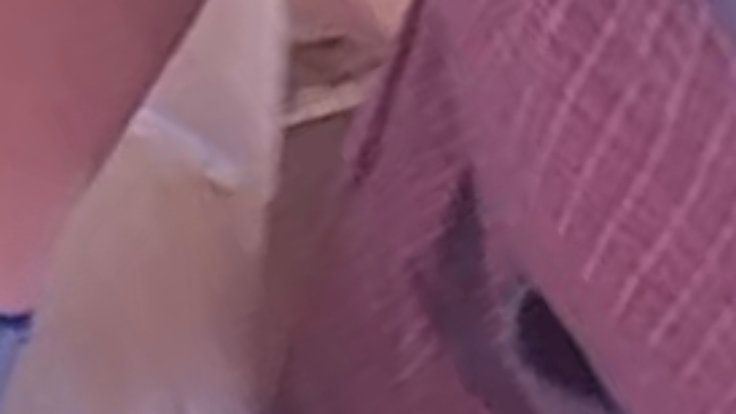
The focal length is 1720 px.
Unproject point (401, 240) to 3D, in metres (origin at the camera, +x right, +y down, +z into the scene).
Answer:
(0.012, 0.012, 0.608)

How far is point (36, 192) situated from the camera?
0.468m

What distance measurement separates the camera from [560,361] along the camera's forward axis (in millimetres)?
450

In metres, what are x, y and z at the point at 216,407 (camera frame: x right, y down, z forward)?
(-0.053, 0.070, 0.598)

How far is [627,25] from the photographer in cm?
25.6

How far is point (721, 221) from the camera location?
267 millimetres

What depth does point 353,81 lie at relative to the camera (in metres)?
1.572

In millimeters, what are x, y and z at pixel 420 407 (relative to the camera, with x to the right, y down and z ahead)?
(19, 72, 619)

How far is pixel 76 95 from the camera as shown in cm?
46.0

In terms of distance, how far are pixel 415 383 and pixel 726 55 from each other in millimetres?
398

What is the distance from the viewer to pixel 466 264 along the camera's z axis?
595mm

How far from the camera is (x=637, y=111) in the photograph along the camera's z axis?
0.881 feet

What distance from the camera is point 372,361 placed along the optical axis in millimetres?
630

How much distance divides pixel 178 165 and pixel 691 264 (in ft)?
1.191
